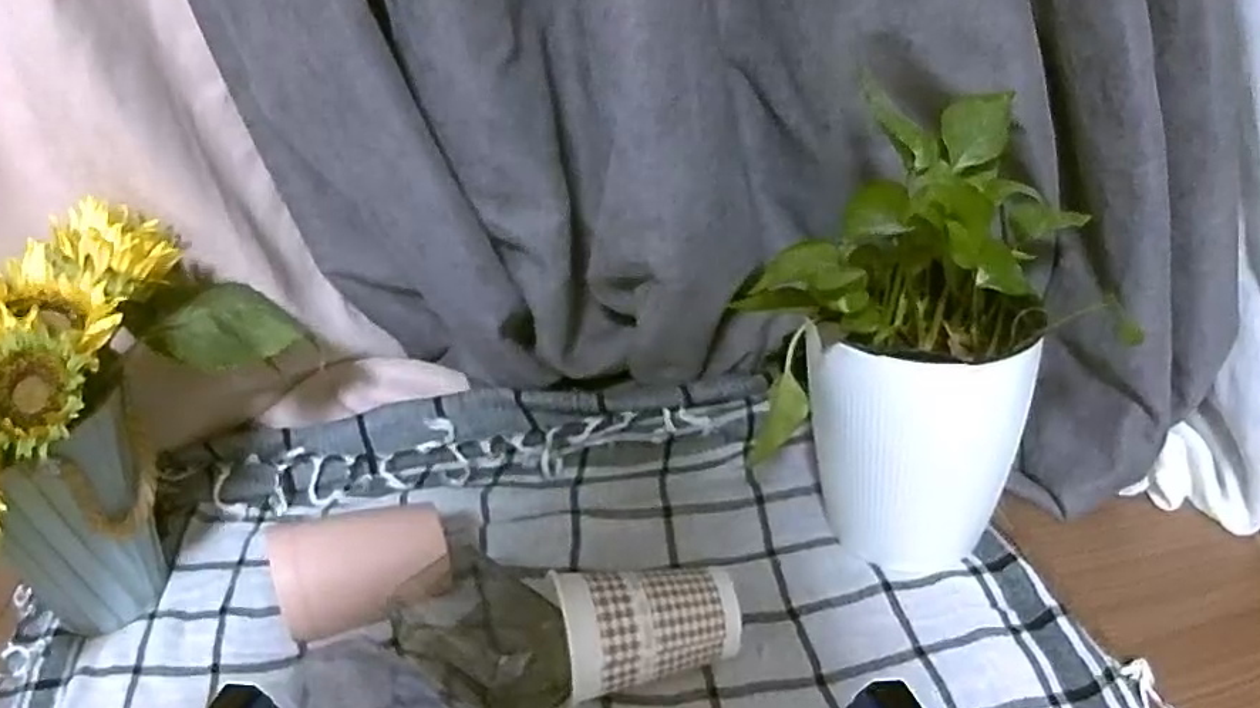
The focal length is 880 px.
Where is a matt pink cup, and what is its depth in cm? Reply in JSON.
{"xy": [357, 569], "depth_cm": 50.9}
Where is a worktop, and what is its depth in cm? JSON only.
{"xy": [1246, 623], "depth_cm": 41.8}
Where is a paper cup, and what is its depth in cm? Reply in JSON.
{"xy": [649, 623], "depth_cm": 44.1}
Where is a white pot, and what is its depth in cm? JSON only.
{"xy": [919, 445], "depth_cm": 44.9}
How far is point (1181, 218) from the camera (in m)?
0.410
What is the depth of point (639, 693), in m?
0.469
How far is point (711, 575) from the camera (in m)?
0.469
